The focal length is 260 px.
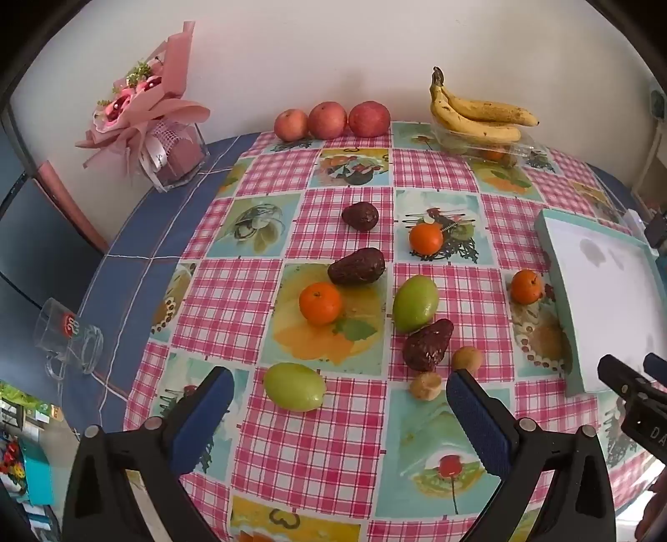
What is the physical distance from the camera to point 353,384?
21.4 centimetres

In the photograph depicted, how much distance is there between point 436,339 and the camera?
198mm

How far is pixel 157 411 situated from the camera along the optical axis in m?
0.214

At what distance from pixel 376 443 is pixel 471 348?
0.370ft

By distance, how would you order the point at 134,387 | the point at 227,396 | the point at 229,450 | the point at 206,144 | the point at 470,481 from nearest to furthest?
the point at 227,396 < the point at 470,481 < the point at 229,450 < the point at 134,387 < the point at 206,144

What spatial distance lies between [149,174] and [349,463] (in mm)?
565

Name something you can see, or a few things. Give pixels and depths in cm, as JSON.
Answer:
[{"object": "green fruit", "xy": [294, 386], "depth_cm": 18.7}]

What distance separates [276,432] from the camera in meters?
0.197

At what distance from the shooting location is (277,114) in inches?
18.64

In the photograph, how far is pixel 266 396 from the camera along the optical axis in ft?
0.711

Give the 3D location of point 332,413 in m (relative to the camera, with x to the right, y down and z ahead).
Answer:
(-0.004, 0.102, 0.202)

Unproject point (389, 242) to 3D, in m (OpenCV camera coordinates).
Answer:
(0.060, -0.058, 0.286)

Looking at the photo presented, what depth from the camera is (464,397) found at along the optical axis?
77mm

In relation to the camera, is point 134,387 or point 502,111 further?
point 502,111

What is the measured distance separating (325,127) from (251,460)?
50.9 centimetres

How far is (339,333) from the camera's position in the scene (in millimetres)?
240

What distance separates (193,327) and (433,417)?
0.270 meters

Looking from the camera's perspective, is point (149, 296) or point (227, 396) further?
point (149, 296)
